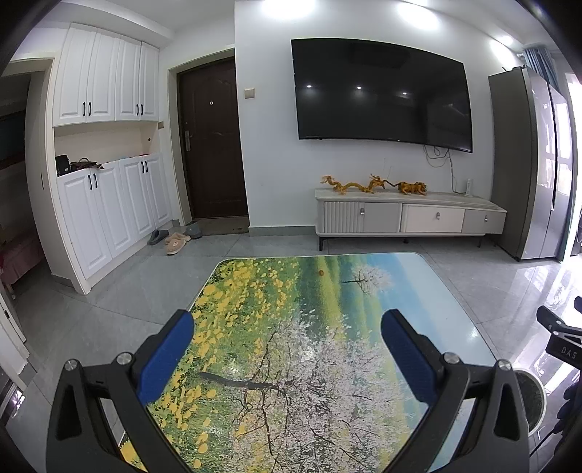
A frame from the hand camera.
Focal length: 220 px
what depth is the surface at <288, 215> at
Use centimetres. Estimated at 191.8 centimetres.
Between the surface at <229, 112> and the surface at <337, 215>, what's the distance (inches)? About 68.3 inches, straight-line.
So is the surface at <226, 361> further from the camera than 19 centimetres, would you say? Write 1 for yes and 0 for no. 1
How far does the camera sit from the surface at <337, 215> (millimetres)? It's 1558 millimetres away.
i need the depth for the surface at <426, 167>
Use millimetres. 1567 millimetres from the camera.
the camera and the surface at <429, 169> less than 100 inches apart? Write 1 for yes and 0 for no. 1
